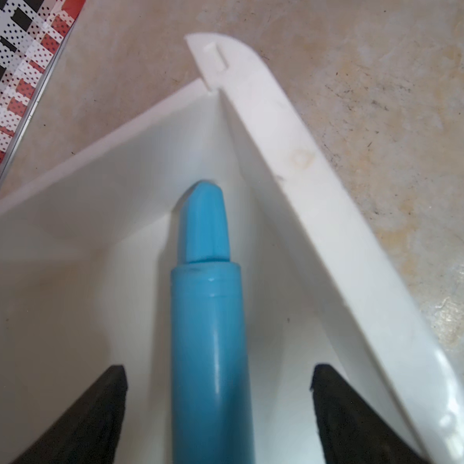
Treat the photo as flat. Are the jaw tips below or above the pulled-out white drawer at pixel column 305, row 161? Below.
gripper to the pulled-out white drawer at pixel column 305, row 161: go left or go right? Right.
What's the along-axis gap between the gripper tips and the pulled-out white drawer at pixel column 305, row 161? About 0.4 in.
